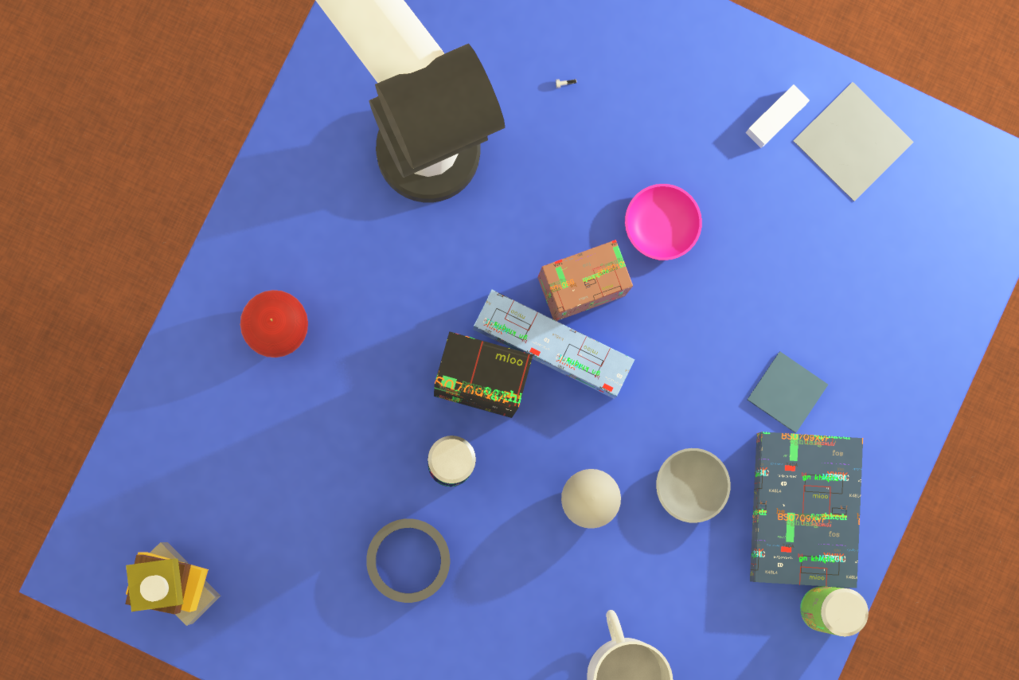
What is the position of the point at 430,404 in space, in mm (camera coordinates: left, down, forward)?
(93, 76, 2370)

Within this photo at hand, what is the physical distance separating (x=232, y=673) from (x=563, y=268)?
605 millimetres

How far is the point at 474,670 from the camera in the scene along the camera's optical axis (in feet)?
7.677

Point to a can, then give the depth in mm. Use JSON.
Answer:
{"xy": [450, 461], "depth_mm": 2230}

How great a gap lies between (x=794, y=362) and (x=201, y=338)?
0.703 metres

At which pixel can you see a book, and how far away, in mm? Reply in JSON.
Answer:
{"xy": [806, 510], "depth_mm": 2340}

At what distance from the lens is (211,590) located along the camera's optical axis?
2301 mm

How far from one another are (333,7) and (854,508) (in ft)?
2.766

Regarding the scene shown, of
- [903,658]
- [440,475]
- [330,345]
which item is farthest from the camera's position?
[903,658]

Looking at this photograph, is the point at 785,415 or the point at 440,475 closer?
the point at 440,475

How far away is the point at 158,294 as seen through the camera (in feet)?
10.782

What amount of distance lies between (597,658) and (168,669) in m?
1.151

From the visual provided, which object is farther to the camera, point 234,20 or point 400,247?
point 234,20

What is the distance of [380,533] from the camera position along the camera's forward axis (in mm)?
2328

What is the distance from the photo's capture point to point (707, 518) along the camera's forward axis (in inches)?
92.32

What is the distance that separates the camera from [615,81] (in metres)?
2.419

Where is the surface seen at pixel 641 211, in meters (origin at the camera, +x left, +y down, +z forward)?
(-0.157, -0.153, 2.398)

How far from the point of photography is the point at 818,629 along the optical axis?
2304mm

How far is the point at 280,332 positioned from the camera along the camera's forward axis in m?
2.301
